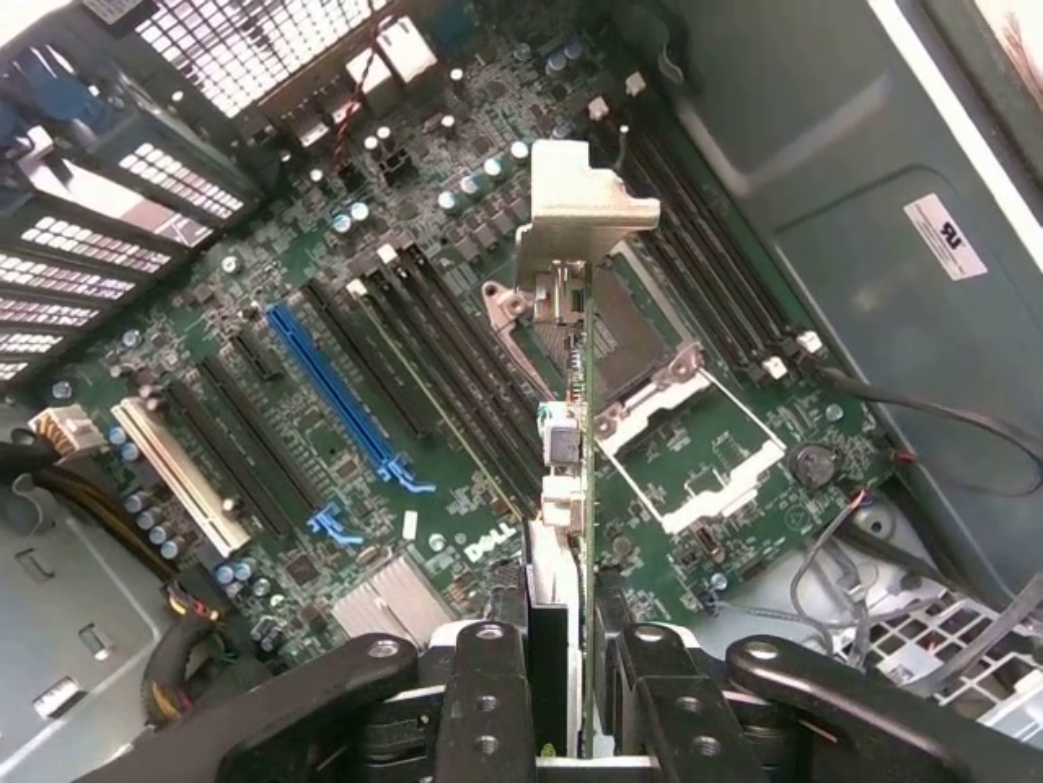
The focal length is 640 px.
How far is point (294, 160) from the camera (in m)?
0.295
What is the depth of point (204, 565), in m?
0.308
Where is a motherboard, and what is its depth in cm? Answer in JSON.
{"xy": [331, 392], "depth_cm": 29.8}
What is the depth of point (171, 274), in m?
0.302
